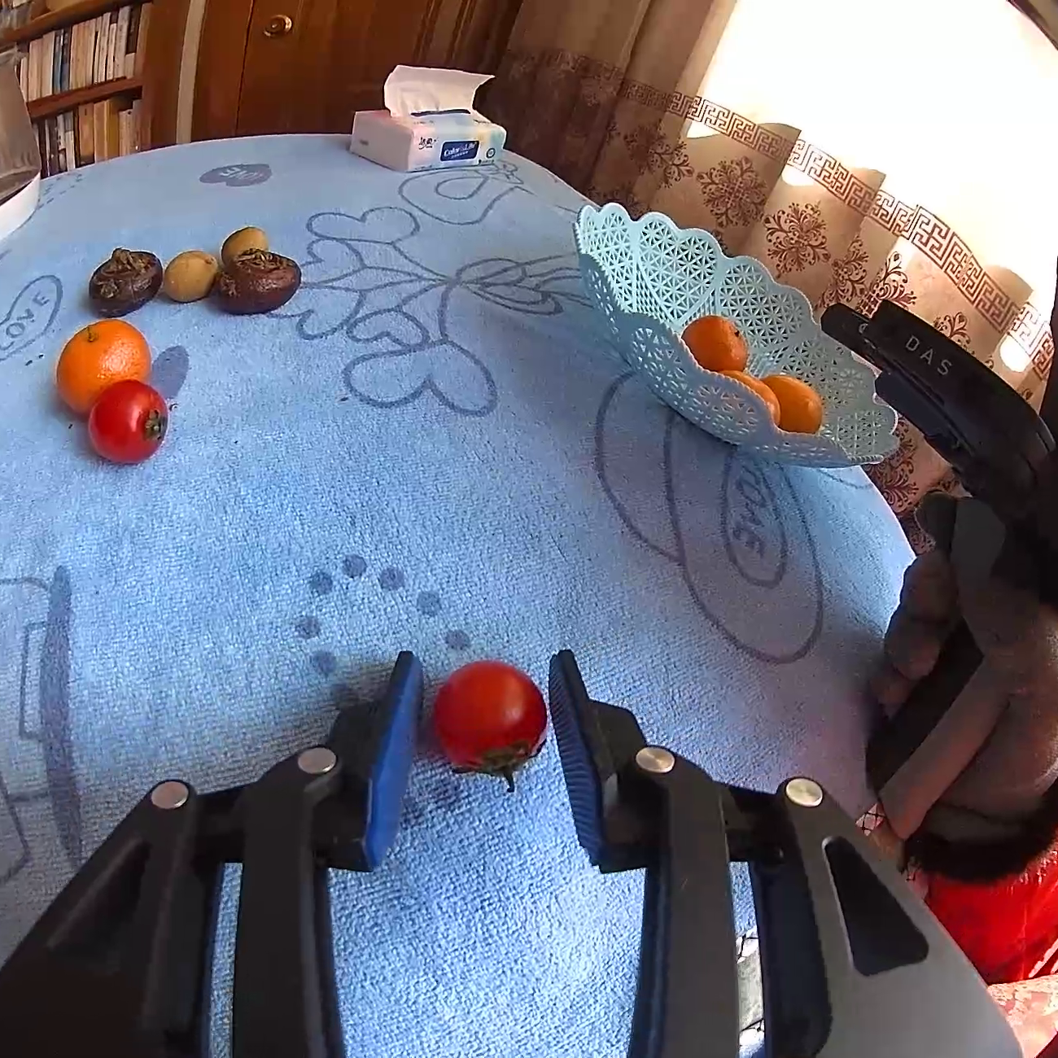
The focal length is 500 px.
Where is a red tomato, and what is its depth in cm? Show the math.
Pixel: (489, 717)
Edge pixels: (433, 706), (547, 731)
Size in the image = sqrt((547 - 433)^2 + (731 - 706)^2) = 117 px
Real size: about 2.6 cm
Depth = focal length * real size / size in the image = 500 * 2.6 / 117 = 11.1 cm
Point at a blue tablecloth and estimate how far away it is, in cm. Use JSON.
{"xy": [410, 489], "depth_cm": 16.5}
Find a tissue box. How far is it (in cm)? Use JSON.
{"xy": [428, 131], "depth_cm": 33.0}
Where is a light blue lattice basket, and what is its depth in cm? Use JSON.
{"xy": [662, 277], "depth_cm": 29.0}
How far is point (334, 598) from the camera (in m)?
0.137
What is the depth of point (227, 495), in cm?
14.5
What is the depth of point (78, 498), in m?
0.127
